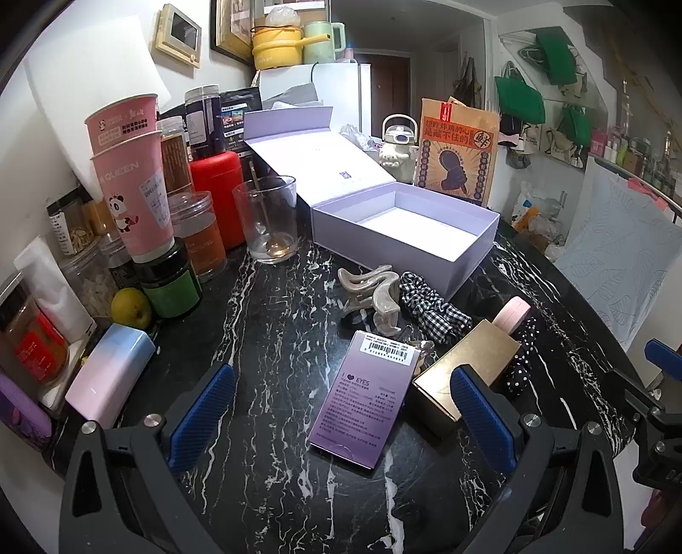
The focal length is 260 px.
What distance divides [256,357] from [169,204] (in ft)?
0.733

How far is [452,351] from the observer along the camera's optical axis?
18.6 cm

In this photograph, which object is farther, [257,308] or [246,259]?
[246,259]

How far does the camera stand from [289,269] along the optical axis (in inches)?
13.82

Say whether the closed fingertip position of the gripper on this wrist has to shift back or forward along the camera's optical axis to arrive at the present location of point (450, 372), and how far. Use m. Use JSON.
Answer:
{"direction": "forward", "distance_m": 0.040}

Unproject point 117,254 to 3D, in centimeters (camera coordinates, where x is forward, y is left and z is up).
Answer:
(22.8, 26.7, 4.1)

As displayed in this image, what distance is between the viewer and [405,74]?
2.845m

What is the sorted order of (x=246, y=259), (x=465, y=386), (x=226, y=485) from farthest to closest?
(x=246, y=259) > (x=226, y=485) > (x=465, y=386)

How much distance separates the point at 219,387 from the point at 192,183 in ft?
1.049

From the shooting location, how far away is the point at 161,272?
0.240m

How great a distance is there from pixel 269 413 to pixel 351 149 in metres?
0.509

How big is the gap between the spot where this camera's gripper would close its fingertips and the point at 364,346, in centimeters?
5.7

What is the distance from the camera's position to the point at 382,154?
624mm

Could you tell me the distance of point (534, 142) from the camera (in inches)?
59.15

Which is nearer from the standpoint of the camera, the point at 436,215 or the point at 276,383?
the point at 276,383

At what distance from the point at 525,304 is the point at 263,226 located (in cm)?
31.5

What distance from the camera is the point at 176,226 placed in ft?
0.897

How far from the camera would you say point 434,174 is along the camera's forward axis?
45.0 cm

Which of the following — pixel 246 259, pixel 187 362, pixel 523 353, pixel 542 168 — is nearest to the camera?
pixel 523 353

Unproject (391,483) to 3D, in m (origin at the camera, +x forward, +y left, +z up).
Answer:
(0.141, -0.035, -0.134)

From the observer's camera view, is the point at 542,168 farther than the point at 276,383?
Yes

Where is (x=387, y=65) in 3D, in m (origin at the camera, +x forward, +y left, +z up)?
(2.757, -0.695, 3.275)

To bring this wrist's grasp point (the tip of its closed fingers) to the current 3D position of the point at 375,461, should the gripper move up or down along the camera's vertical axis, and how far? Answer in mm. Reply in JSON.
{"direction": "down", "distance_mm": 78}

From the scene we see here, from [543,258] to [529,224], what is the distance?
1760mm

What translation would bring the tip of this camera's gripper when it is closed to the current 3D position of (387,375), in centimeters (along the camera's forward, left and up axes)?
(3.9, -3.3, -2.5)

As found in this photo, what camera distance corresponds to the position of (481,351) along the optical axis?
183 mm

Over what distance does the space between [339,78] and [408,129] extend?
1.984ft
